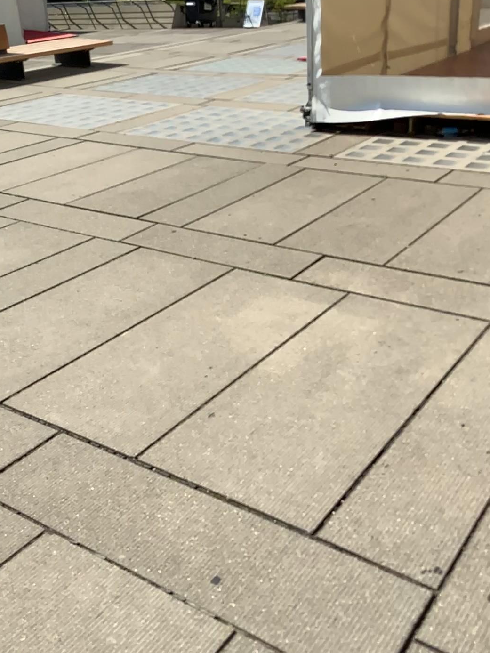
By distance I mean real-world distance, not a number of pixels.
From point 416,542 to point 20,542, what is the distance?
3.98 ft

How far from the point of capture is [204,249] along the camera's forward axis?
4630 mm

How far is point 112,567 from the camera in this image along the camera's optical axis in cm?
225

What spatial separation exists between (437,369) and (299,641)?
5.01 feet

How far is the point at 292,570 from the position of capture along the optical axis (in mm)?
2201

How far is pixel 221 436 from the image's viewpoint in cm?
284

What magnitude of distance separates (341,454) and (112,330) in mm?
1465

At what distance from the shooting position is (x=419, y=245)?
14.9ft

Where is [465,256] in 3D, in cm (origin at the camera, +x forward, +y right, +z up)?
(436, 129, 41)

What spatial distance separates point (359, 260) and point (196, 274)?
95cm

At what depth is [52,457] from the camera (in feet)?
9.07

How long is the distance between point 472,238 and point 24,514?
3224mm

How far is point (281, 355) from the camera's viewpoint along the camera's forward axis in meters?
3.38

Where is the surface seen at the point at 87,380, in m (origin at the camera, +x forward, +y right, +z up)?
(3.26, -0.68, -0.23)

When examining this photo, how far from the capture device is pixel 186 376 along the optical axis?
3252mm

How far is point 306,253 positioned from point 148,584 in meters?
2.67

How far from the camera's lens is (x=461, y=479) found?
99.6 inches

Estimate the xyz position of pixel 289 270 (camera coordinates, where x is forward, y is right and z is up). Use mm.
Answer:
(4241, 250, 318)
